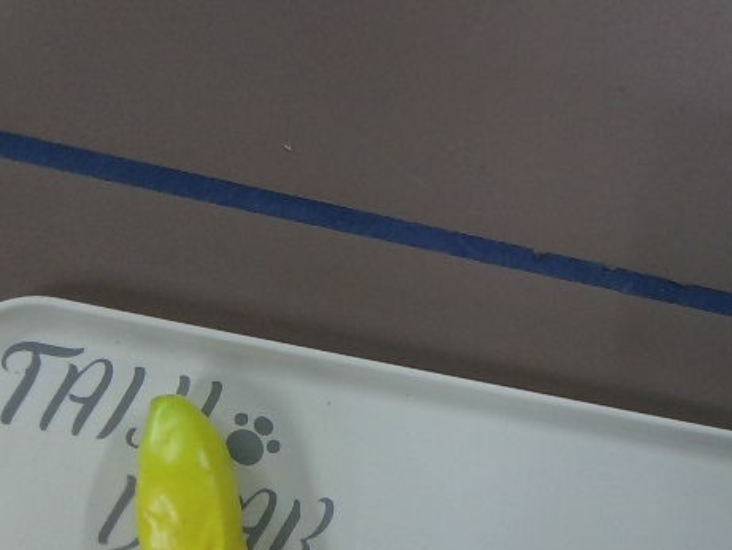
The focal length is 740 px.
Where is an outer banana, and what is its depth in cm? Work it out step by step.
Position in the image: (188, 495)
Edges: (138, 522), (239, 503)
Size in the image = √((239 - 138)² + (522 - 503)²) = 103 px
Actual size ≈ 3.3 cm
Distance = focal length × actual size / size in the image = 740 × 3.3 / 103 = 23.7 cm
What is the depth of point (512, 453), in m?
0.295
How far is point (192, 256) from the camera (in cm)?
28.5
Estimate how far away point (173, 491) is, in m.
0.244
